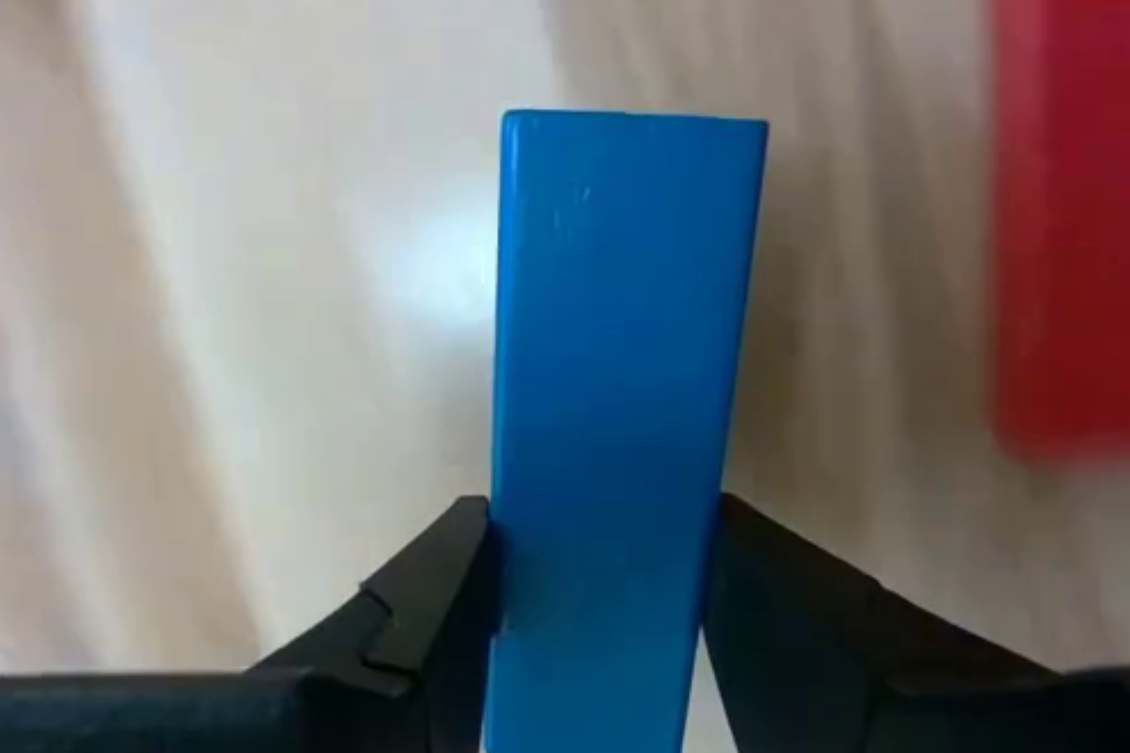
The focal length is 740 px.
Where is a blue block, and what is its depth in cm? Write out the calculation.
Location: (631, 188)
Edge pixels: (494, 437), (724, 447)
Size in the image = √((724 − 494)² + (447 − 437)²) = 230 px
True size ≈ 2.8 cm
Depth = focal length × true size ÷ size in the image = 740 × 2.8 ÷ 230 = 9.0 cm
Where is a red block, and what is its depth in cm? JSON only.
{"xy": [1122, 60], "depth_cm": 10.2}
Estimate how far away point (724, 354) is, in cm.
8.8
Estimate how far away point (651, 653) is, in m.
0.098
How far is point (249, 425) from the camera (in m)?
0.149
